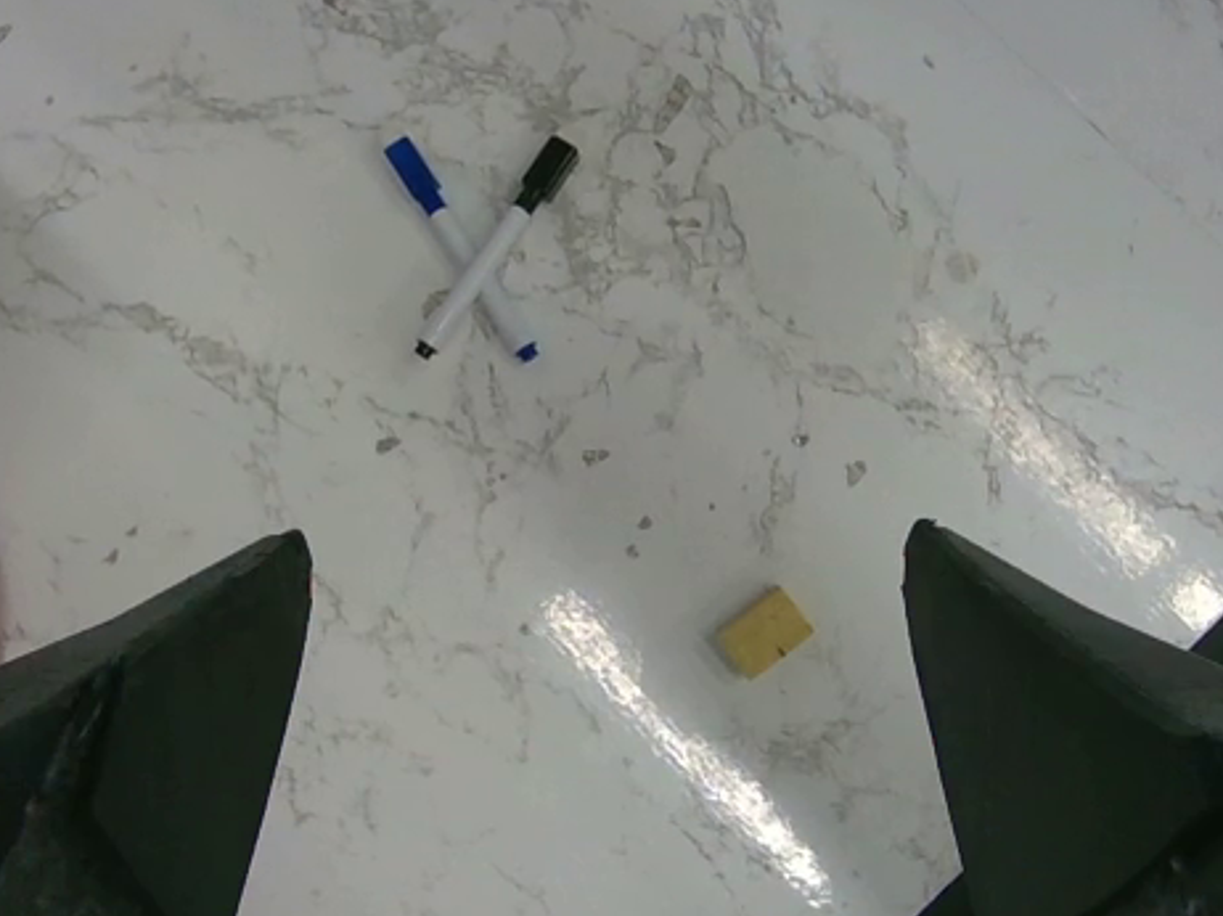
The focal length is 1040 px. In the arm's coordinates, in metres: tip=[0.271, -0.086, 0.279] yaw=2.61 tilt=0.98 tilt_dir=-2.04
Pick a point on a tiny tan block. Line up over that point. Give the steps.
Tiny tan block: at (771, 628)
Going straight down, the gripper lands at: (680, 532)
Error right in the picture ≈ 0.035 m
Error up in the picture ≈ -0.038 m
Picture right, in the arm's axes = (cos(yaw), sin(yaw)) = (cos(2.61), sin(2.61)) = (-0.862, 0.507)
Picture up, in the arm's axes = (-sin(yaw), cos(yaw)) = (-0.507, -0.862)
Move = error right × picture right + error up × picture up = 0.035 × (-0.862, 0.507) + (-0.038) × (-0.507, -0.862) = (-0.011, 0.051) m
Target = tip + move = (0.271, -0.086) + (-0.011, 0.051) = (0.260, -0.035) m
Distance to move = √((-0.011)² + 0.051²) = 0.052 m
Lined up to begin with (within 0.02 m)? 0.052 ≥ 0.02, so no
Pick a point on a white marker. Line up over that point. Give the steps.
White marker: at (559, 154)
Going straight down, the gripper lands at: (680, 532)
Error right in the picture ≈ -0.046 m
Error up in the picture ≈ 0.151 m
Picture right, in the arm's axes = (cos(yaw), sin(yaw)) = (cos(2.61), sin(2.61)) = (-0.862, 0.507)
Picture up, in the arm's axes = (-sin(yaw), cos(yaw)) = (-0.507, -0.862)
Move = error right × picture right + error up × picture up = -0.046 × (-0.862, 0.507) + 0.151 × (-0.507, -0.862) = (-0.037, -0.153) m
Target = tip + move = (0.271, -0.086) + (-0.037, -0.153) = (0.234, -0.239) m
Distance to move = √((-0.037)² + (-0.153)²) = 0.157 m
Lined up to begin with (within 0.02 m)? 0.157 ≥ 0.02, so no
